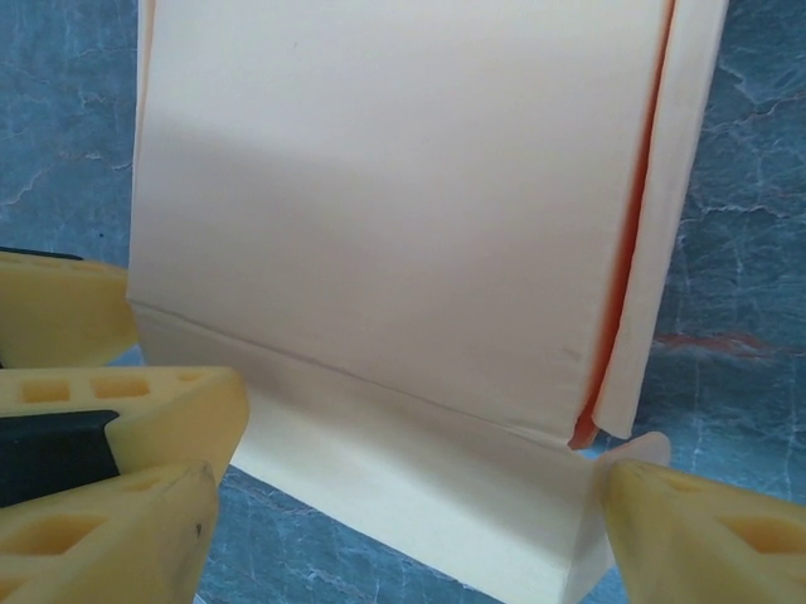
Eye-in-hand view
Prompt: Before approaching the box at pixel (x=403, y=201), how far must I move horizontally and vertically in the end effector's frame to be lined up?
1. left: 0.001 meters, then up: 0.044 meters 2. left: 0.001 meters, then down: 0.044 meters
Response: 1. left: 0.001 meters, then up: 0.044 meters

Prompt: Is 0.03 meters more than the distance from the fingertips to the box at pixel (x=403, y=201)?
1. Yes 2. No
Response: 2. No

